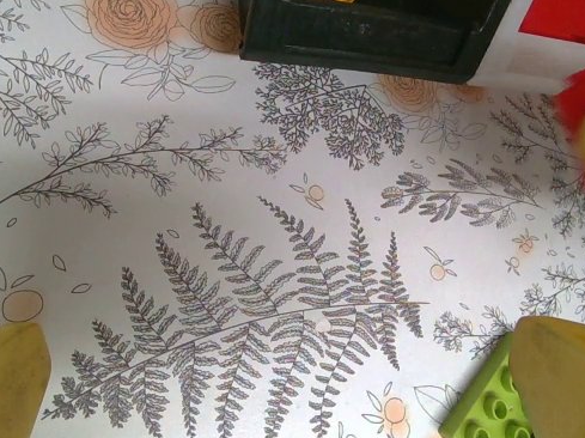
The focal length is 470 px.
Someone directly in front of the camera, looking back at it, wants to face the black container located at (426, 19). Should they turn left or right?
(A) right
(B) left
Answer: B
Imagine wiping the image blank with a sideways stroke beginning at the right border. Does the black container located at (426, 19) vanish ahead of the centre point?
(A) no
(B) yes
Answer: B
